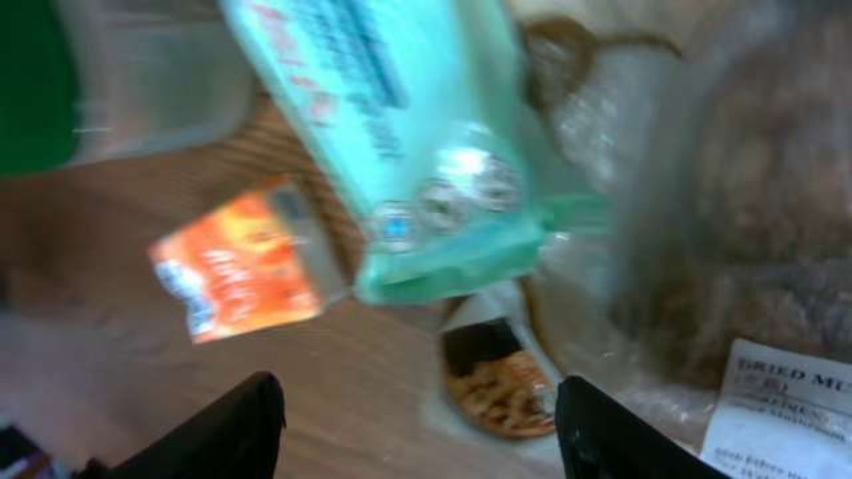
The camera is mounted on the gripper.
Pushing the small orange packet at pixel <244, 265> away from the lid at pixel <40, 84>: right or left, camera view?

right

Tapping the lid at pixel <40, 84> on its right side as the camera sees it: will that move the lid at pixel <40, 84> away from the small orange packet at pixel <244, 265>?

yes

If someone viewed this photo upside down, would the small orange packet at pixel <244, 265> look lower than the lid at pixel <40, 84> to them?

no

